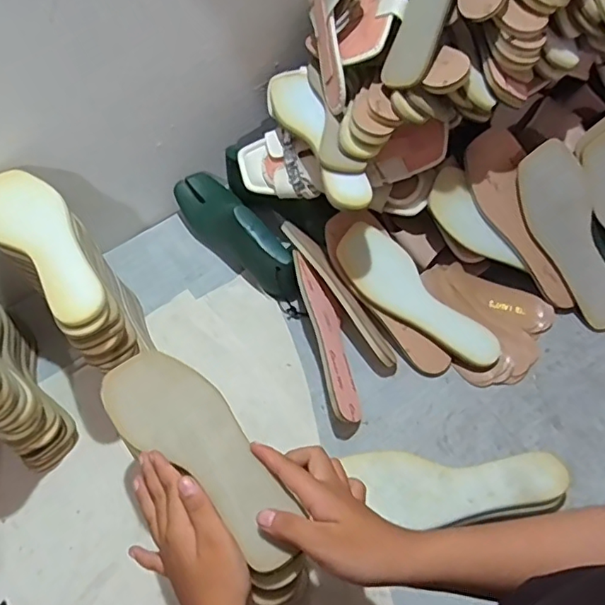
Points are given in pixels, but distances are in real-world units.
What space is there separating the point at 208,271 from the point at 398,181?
28.9 centimetres

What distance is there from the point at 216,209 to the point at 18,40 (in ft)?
1.047

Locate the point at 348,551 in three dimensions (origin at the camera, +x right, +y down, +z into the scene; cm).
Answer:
(3.2, 17.0, 36.9)

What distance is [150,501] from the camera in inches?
17.61

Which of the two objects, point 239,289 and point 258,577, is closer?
point 258,577

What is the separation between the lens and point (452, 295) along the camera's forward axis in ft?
2.297

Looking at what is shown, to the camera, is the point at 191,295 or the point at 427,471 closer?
the point at 427,471

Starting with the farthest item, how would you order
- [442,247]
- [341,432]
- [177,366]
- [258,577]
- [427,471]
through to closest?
[442,247]
[341,432]
[427,471]
[177,366]
[258,577]

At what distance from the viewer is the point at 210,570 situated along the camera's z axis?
378mm

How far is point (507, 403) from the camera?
0.640 metres

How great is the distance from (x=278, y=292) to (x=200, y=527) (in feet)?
1.208

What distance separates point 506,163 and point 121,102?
0.476m

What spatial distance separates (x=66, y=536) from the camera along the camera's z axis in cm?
58.1

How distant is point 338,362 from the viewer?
63.7cm

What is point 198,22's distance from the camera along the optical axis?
648 mm

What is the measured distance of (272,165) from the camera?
71.0cm

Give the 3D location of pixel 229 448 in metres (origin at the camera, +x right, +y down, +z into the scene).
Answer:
(-0.062, 0.123, 0.454)

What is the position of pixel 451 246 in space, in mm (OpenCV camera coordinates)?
(194, -73, 702)

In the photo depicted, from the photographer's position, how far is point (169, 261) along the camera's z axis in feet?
2.548

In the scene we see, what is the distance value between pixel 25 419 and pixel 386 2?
59.1 centimetres

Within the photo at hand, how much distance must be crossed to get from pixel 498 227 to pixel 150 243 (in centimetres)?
48.3

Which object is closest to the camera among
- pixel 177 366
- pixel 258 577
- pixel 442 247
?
pixel 258 577

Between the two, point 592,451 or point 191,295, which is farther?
point 191,295
